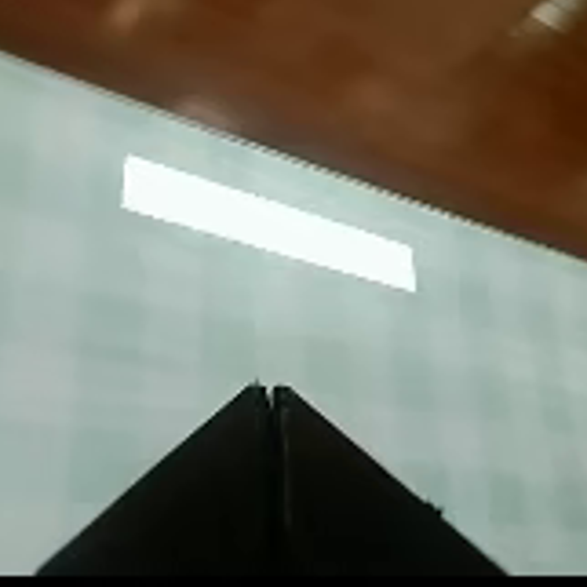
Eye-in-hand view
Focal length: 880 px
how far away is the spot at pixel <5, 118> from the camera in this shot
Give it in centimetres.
49.6 centimetres
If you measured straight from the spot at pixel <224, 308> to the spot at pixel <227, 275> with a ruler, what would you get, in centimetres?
2.3 centimetres
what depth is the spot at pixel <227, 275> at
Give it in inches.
21.6 inches
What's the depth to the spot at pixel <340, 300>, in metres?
0.599 metres
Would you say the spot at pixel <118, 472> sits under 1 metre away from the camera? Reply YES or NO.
YES
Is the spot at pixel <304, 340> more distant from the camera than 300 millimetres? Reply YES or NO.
YES
